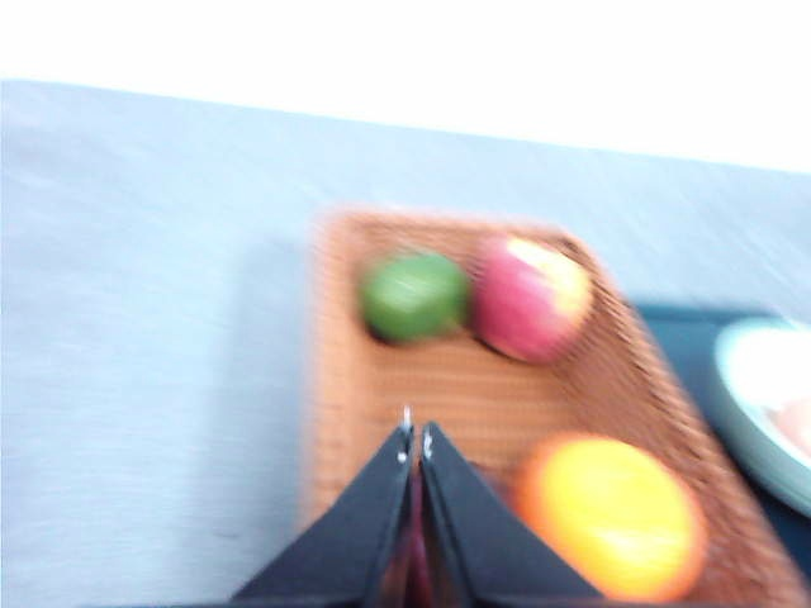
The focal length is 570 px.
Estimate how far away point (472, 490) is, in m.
0.095
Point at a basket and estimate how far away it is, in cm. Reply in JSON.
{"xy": [469, 394], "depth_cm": 36.0}
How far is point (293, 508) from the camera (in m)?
0.295
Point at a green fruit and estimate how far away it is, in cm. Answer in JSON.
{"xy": [412, 295], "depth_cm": 35.2}
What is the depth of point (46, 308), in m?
0.376
